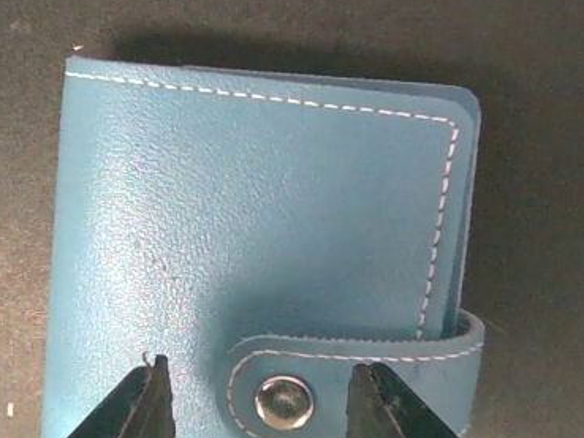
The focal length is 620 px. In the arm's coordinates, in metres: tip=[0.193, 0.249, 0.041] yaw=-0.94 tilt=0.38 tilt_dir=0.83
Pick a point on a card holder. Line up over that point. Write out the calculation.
Card holder: pixel (260, 226)
Spot straight below the gripper: (263, 377)
Gap right in the image ≈ -0.001 m
Gap up in the image ≈ 0.024 m
Image right, in the arm's axes = (cos(yaw), sin(yaw)) = (cos(-0.94), sin(-0.94)) = (0.590, -0.808)
Image up, in the arm's axes = (-sin(yaw), cos(yaw)) = (0.808, 0.590)
Move = gap right * image right + gap up * image up = -0.001 * (0.590, -0.808) + 0.024 * (0.808, 0.590) = (0.019, 0.015) m
Goal = tip + move = (0.193, 0.249) + (0.019, 0.015) = (0.212, 0.264) m
Distance to move = sqrt(0.019^2 + 0.015^2) = 0.024 m
Already lined up (within 0.02 m)? 0.024 >= 0.02, so no
